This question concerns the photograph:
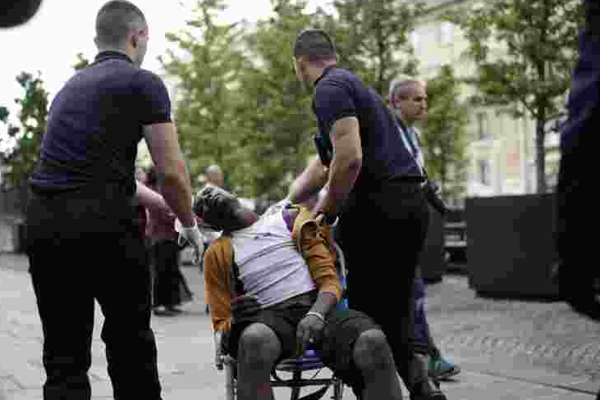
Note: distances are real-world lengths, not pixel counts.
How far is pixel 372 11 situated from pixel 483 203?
34.6ft

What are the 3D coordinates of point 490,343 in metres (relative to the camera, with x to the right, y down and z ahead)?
(1.77, 1.34, 7.88)

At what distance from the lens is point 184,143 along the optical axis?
30.3 meters

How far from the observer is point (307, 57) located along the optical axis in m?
4.37

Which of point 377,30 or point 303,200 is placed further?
point 377,30

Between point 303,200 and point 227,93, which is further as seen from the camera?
point 227,93

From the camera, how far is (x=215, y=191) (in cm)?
392

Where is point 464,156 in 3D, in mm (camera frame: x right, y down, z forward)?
(7616, -1998, 39500)

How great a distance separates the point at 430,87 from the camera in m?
23.9

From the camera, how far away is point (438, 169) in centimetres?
3255

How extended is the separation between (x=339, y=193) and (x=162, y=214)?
969 millimetres

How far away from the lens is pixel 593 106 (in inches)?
72.3

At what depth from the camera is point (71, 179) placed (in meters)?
3.41

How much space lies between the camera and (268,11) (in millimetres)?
27751

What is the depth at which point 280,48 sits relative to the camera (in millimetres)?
26438

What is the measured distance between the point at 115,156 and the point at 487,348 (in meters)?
5.03

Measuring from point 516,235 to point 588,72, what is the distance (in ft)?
32.3

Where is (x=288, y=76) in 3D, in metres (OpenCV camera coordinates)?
(-0.37, -3.96, 27.14)

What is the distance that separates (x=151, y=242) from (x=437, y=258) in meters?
4.87

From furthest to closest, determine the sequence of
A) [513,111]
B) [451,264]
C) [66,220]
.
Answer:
1. [513,111]
2. [451,264]
3. [66,220]

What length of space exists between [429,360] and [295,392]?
2491mm

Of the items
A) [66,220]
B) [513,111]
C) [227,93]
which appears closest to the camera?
[66,220]

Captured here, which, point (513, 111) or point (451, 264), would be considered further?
point (513, 111)
